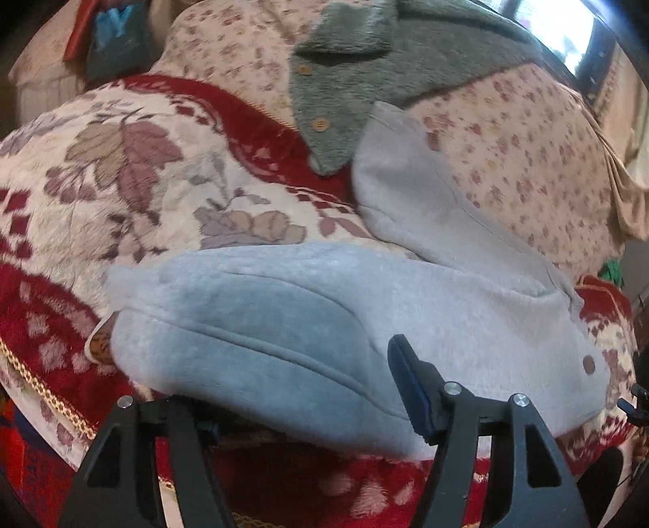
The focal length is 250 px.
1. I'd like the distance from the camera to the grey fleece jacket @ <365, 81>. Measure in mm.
334 millimeters.
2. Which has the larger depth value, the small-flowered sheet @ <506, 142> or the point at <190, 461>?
The small-flowered sheet @ <506, 142>.
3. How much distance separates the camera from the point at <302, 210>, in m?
0.332 meters.
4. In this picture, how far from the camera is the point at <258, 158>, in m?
0.368 meters.
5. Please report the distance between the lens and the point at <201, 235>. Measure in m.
0.243 meters.
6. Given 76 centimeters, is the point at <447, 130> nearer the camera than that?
Yes.
